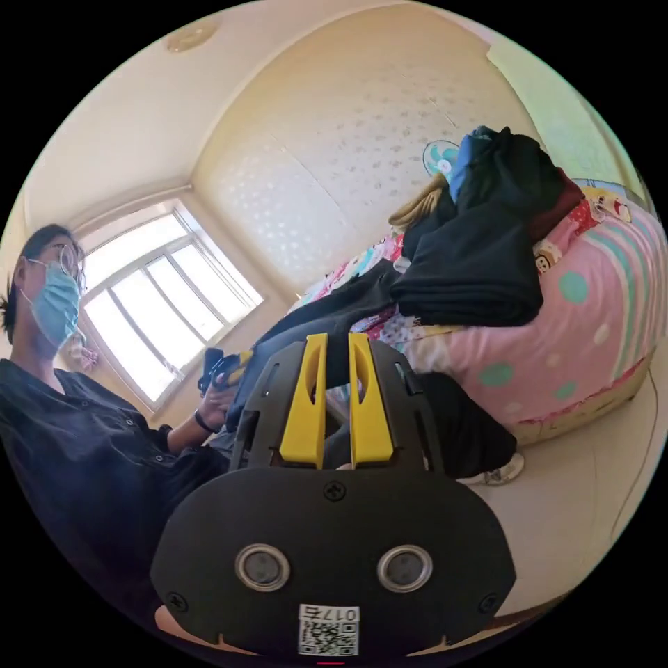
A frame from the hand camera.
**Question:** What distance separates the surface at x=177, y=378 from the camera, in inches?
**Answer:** 58.2 inches

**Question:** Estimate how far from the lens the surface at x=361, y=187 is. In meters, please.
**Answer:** 1.407 meters

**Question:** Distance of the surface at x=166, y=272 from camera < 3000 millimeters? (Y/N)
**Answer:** Y

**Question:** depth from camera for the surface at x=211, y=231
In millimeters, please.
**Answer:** 1960 millimeters

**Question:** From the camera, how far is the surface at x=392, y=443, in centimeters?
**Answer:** 6.2 centimeters

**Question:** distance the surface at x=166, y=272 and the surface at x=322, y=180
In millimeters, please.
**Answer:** 1956 millimeters

